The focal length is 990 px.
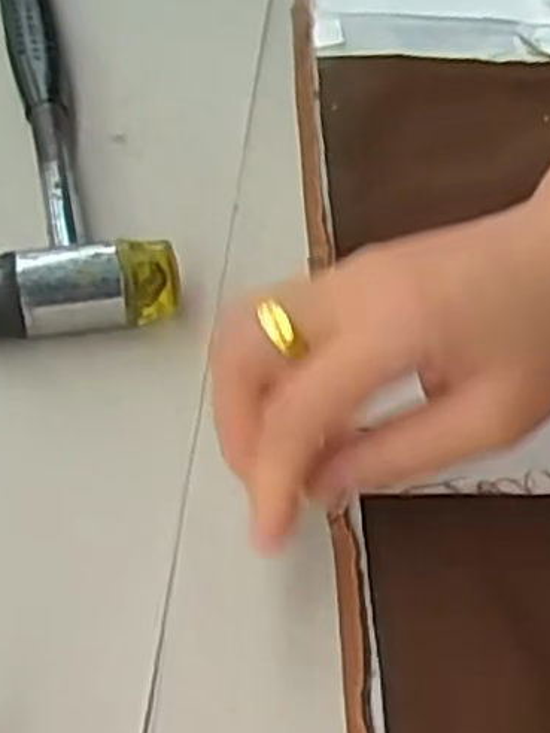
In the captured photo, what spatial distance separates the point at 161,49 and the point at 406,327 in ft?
0.777

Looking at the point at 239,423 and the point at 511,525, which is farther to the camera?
the point at 511,525

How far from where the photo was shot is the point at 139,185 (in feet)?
1.247

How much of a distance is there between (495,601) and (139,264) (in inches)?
6.05

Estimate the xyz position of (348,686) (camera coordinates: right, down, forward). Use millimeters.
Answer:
(20, 86, 265)

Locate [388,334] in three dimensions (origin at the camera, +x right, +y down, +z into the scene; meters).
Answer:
(0.027, -0.008, 0.241)

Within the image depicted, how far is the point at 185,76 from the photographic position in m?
0.419

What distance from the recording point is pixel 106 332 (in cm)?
33.5

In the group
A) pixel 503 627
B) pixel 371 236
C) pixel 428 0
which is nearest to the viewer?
pixel 503 627

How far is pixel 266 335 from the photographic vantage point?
25.3 cm

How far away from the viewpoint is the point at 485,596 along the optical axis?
28.6 centimetres

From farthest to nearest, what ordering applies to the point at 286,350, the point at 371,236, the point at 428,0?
1. the point at 428,0
2. the point at 371,236
3. the point at 286,350

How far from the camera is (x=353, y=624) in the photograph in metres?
0.276

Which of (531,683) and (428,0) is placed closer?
(531,683)

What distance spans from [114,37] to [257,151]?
8.5 centimetres

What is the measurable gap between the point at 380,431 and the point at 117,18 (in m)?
0.257

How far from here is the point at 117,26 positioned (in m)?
0.429

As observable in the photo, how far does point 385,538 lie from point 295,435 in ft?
0.207

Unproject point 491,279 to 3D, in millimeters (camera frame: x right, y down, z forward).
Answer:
(54, -22, 247)

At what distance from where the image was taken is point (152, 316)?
0.343 meters

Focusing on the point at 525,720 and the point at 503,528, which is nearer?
the point at 525,720

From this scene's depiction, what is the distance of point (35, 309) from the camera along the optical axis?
1.058 ft

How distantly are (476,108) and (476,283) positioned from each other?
0.653 feet
